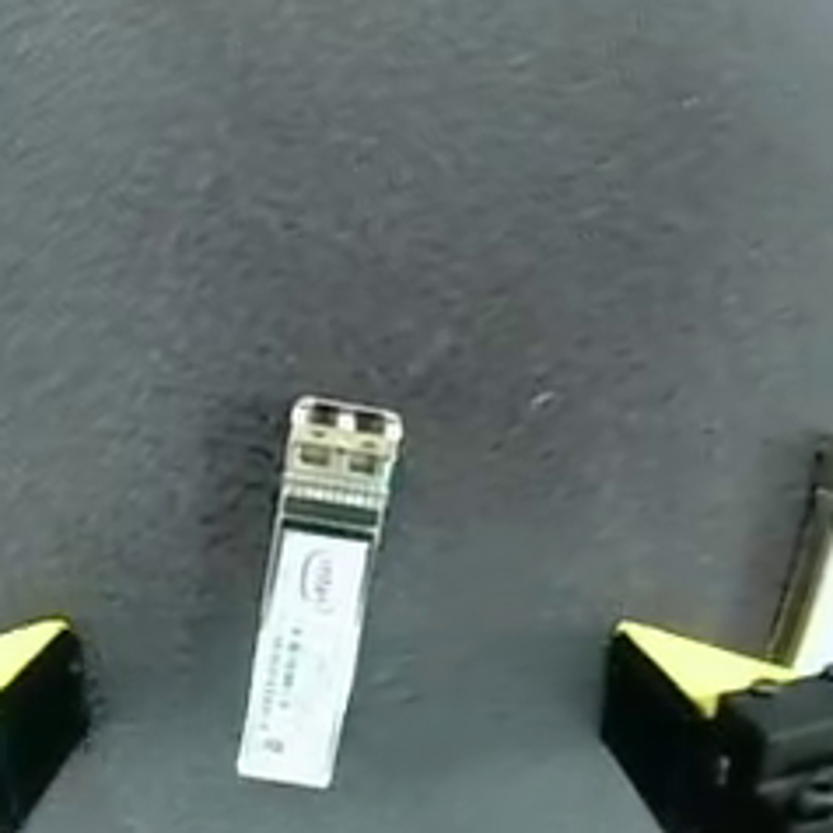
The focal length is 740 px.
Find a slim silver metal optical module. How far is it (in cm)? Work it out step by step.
Position in the image: (344, 446)
Endpoints: (269, 585), (362, 601)
Size in the image = √((362 − 269)² + (601 − 585)²) = 94 px
True size ≈ 1.2 cm
Depth = focal length × true size / size in the image = 740 × 1.2 / 94 = 9.4 cm
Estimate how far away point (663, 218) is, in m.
0.10
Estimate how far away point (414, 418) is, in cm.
10.0
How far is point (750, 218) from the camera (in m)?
0.10
